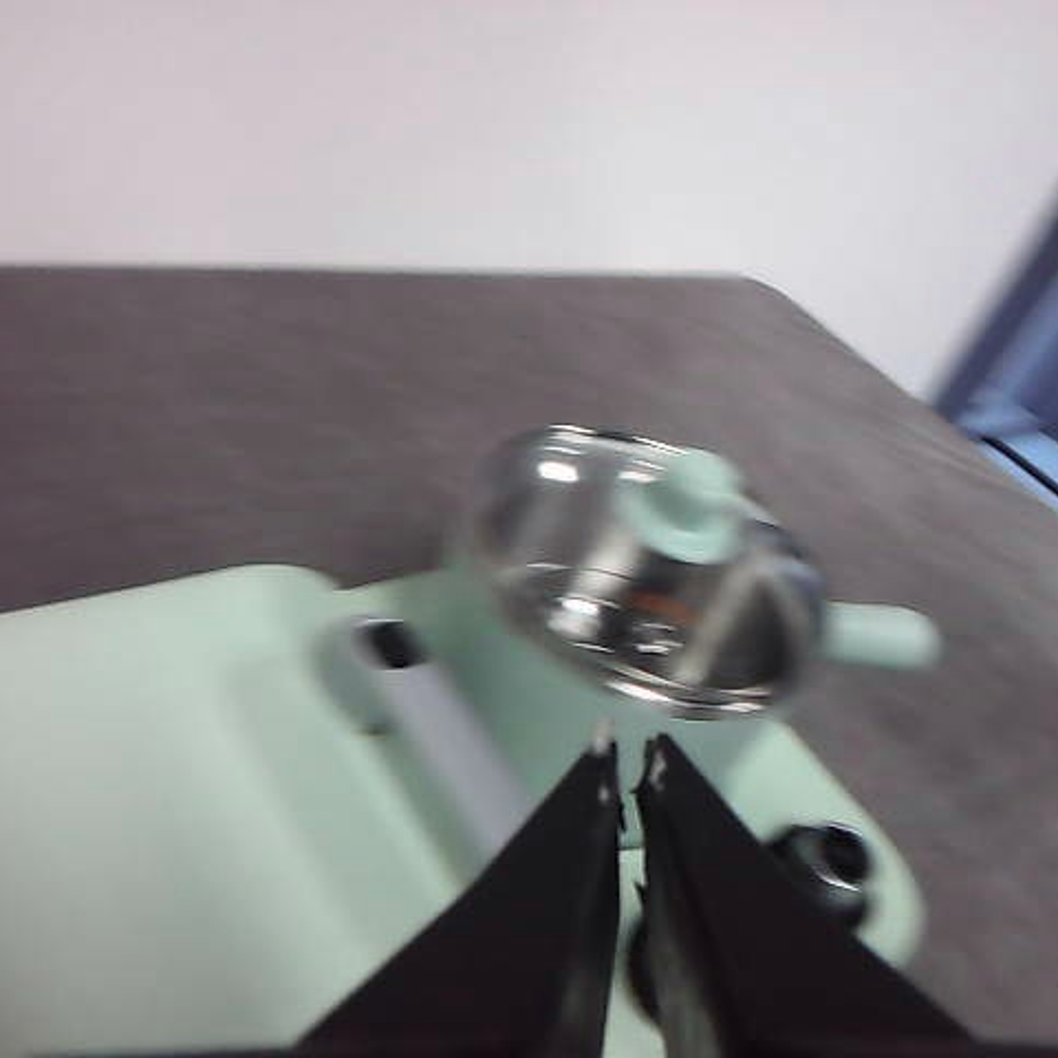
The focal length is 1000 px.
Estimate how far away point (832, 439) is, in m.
0.902
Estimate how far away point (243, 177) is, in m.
0.697
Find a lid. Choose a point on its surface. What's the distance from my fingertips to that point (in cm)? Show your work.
Where the fingertips would meet: at (639, 770), depth ≈ 12.3 cm
Lid: at (627, 549), depth ≈ 38.9 cm
Forward = object depth − fingertip depth = 38.9 − 12.3 = 26.6 cm
Right of the fingertips ≈ -0.3 cm
Down from the fingertips ≈ -2.2 cm
Straight-line distance = √(forward² + right² + down²) = √(26.6² + (-0.3)² + (-2.2)²) = 26.7 cm
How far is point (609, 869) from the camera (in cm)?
10.4
